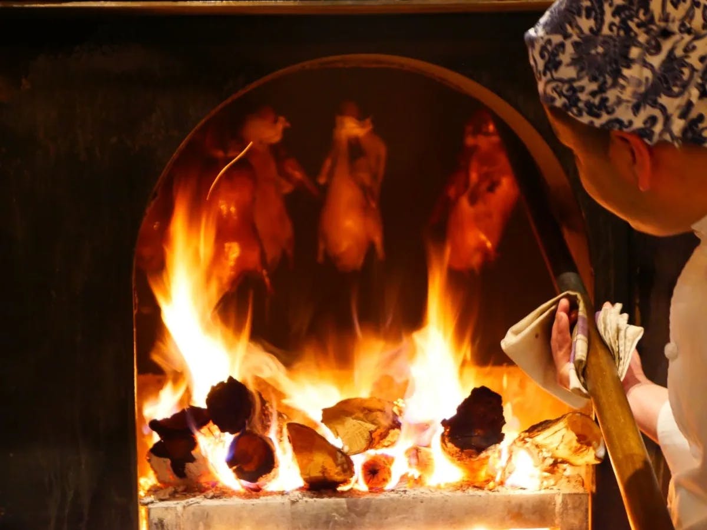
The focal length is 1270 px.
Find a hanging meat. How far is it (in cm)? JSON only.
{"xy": [351, 192], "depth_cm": 293.6}
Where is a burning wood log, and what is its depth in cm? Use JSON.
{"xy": [475, 434], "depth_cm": 274.4}
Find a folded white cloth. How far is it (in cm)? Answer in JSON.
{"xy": [540, 350], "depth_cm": 207.5}
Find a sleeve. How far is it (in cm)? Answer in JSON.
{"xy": [673, 442], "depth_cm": 201.4}
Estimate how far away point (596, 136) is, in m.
1.814
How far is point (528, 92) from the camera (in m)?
2.507
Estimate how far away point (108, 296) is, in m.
2.503
